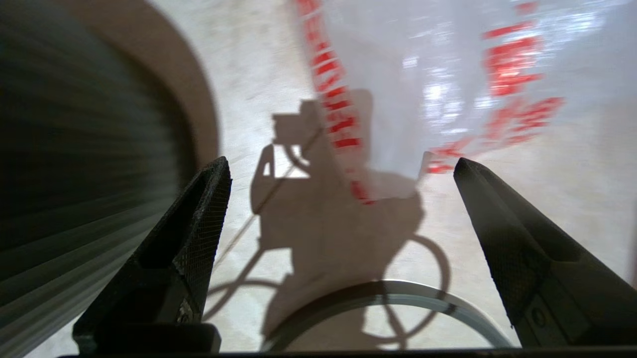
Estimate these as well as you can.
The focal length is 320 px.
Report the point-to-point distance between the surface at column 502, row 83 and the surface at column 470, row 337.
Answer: About 22 centimetres apart.
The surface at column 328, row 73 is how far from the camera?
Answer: It's about 21 centimetres away.
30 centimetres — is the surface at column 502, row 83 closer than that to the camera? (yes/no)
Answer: yes
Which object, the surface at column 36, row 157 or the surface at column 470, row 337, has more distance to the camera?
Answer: Farther: the surface at column 470, row 337
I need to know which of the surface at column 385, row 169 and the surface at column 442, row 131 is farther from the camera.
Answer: It's the surface at column 385, row 169.
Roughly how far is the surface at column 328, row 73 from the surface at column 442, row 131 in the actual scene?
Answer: It comes to 8 centimetres.
